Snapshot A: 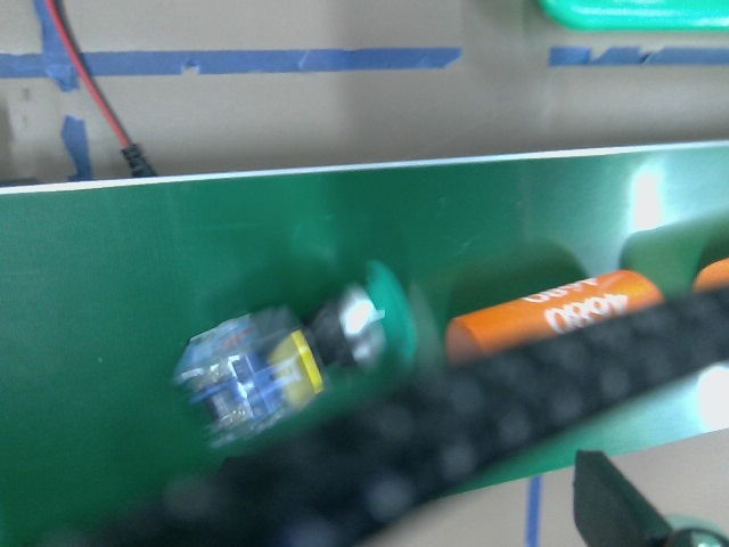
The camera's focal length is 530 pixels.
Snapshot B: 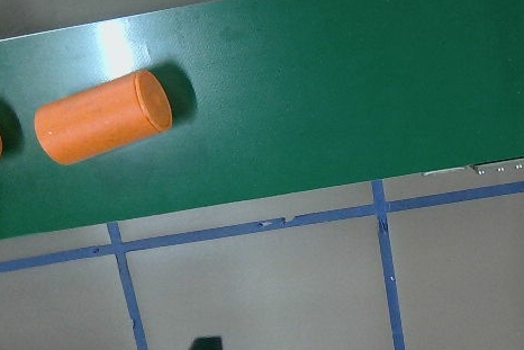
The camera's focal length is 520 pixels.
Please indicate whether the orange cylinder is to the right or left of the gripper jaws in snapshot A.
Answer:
Right.
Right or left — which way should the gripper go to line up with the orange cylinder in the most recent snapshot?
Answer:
Left.
